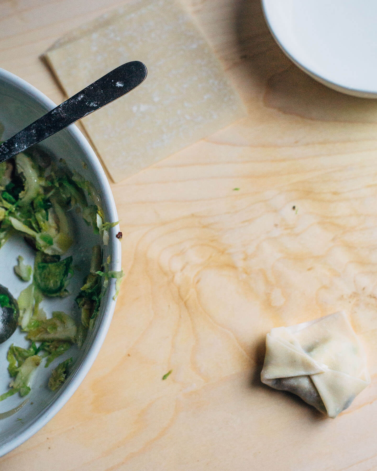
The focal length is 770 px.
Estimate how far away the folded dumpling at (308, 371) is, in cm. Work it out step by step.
Edge pixels: (261, 374), (368, 374)
Physical span ≈ 5.9 cm
Apparent span = 368 - 261 = 107 px
Distance = focal length * physical span / apparent span = 770 * 5.9 / 107 = 42.5 cm
